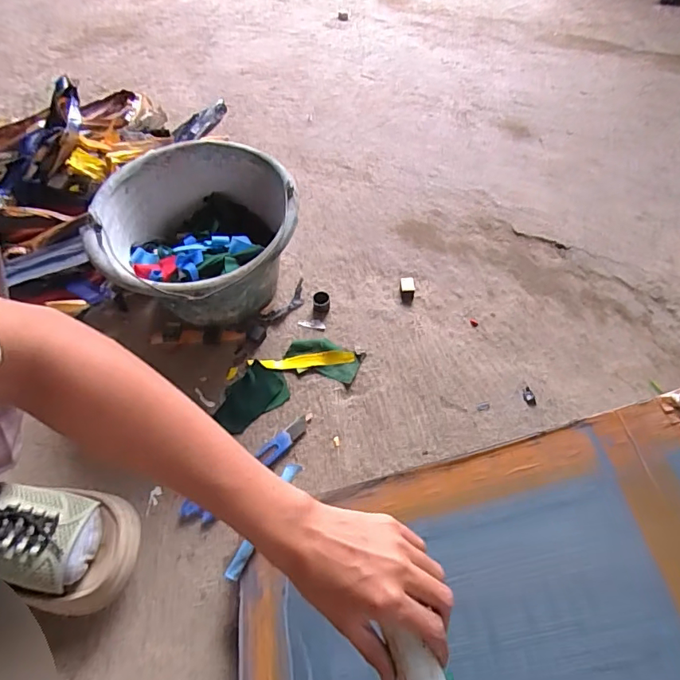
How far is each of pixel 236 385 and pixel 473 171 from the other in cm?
59.2

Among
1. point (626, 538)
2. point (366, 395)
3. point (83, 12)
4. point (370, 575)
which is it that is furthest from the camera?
point (83, 12)

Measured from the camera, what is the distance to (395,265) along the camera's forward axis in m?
0.732

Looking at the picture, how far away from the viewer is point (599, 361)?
637 millimetres

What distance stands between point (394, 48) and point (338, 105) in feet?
1.015

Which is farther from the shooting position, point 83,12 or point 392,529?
point 83,12

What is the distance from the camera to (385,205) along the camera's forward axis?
0.801 metres

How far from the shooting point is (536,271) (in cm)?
72.4

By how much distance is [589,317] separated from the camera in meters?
0.676

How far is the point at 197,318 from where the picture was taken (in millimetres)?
634

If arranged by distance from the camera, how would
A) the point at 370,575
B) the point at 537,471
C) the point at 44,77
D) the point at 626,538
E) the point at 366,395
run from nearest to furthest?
the point at 370,575
the point at 626,538
the point at 537,471
the point at 366,395
the point at 44,77

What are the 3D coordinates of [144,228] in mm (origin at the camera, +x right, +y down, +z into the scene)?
(-270, -159, 666)

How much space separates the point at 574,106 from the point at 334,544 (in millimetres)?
1091

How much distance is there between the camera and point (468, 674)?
0.380 meters

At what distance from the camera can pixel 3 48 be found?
1.071 meters

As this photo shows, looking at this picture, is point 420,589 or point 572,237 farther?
point 572,237

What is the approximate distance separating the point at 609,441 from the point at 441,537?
0.176 metres

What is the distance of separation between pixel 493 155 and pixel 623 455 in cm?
67.3

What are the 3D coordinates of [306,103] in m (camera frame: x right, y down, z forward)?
(-0.069, -0.508, 0.967)

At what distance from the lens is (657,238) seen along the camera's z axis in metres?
0.761

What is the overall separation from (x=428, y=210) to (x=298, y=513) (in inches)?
23.77

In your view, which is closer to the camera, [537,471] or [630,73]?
[537,471]

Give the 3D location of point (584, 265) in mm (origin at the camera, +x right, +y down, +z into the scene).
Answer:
(405, -123, 724)
